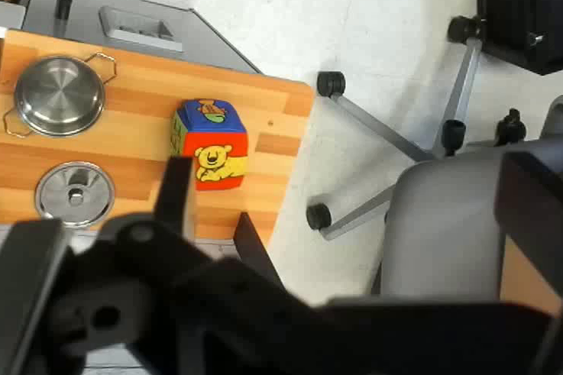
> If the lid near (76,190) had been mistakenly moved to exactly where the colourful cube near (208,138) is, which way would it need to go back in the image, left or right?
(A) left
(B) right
(A) left
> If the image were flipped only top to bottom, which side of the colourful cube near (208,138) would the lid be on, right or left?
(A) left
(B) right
(A) left
